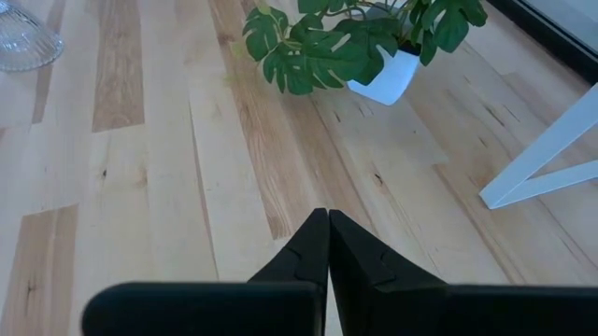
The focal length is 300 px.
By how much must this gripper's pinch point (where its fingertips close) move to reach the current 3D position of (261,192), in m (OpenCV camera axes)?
(-0.044, 0.000, 0.141)

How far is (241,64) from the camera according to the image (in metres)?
0.342

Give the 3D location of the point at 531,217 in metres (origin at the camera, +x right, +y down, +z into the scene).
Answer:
(0.190, 0.040, 0.249)

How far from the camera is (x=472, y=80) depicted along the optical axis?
0.347 metres

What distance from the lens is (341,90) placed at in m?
0.326

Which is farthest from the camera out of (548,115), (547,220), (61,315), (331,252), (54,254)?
(548,115)

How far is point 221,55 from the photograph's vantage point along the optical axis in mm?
351

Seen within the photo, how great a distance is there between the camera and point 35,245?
215mm

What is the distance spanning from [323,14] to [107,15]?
308 millimetres

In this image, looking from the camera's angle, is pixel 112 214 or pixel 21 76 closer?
pixel 112 214

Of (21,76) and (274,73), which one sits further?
(21,76)

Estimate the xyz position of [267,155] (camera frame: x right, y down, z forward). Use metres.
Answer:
(-0.030, -0.013, 0.272)

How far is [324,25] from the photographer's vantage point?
0.269 m

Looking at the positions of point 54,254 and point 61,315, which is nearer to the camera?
point 61,315

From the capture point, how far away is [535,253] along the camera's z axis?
9.13 inches

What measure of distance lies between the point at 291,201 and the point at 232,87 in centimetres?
14.9

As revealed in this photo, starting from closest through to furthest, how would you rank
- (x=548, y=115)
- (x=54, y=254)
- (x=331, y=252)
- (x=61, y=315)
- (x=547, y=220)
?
(x=331, y=252) < (x=61, y=315) < (x=54, y=254) < (x=547, y=220) < (x=548, y=115)

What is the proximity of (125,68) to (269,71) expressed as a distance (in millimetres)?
166

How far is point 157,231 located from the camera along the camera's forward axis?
0.741ft

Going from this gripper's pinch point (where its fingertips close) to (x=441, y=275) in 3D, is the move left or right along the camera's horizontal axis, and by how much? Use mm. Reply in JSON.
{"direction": "right", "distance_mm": 91}

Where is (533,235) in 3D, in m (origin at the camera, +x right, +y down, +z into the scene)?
(0.185, 0.052, 0.240)

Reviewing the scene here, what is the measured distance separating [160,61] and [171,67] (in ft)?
0.060

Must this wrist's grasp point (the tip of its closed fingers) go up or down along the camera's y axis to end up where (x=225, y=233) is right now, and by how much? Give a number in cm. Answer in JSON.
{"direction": "down", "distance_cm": 2.9}

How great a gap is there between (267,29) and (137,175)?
173 millimetres

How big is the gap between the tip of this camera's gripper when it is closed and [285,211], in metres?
0.135

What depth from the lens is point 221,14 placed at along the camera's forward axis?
0.400 metres

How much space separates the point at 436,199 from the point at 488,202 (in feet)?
0.136
